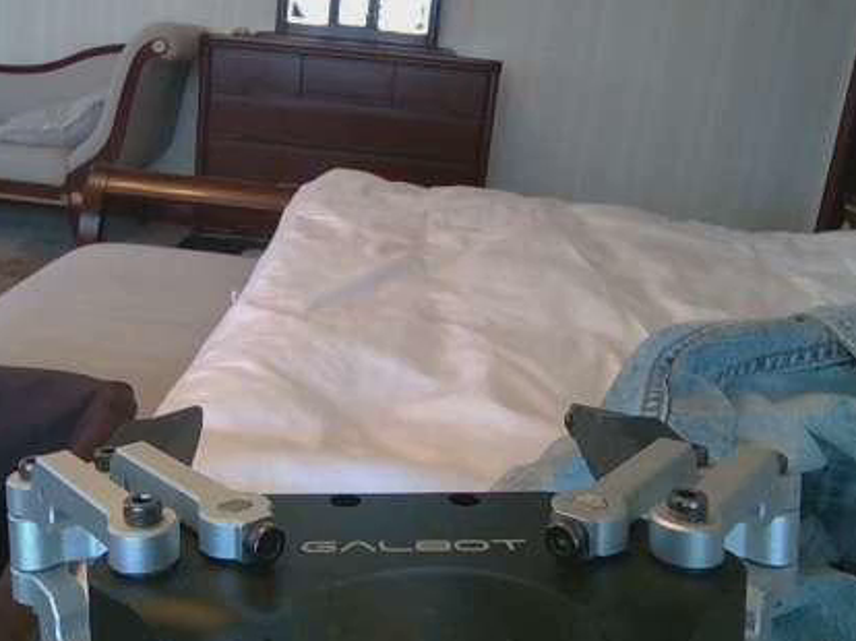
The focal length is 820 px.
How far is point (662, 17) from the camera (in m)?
3.561
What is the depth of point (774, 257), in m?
1.479
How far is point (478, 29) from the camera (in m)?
3.603
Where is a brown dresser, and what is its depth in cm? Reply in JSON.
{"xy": [292, 110], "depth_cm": 321.5}
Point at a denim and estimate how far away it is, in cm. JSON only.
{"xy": [826, 385], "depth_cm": 36.6}
